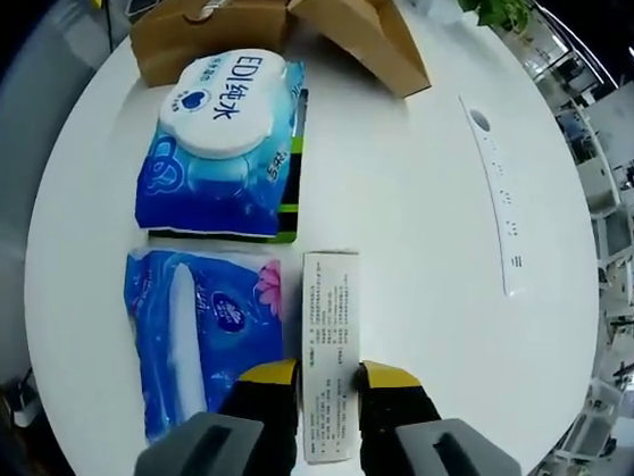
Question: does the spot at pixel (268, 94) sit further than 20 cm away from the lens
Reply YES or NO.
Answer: NO

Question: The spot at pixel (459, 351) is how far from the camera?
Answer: 18.1 cm

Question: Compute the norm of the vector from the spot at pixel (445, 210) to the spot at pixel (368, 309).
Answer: 12.5 cm

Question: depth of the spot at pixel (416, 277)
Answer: 18.8 cm

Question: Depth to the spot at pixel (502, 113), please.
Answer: 30.1 cm

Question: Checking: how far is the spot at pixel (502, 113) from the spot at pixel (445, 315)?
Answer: 39.8 cm

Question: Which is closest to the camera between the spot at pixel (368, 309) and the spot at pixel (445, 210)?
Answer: The spot at pixel (368, 309)

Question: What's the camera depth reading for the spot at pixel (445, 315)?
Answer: 18.6 cm

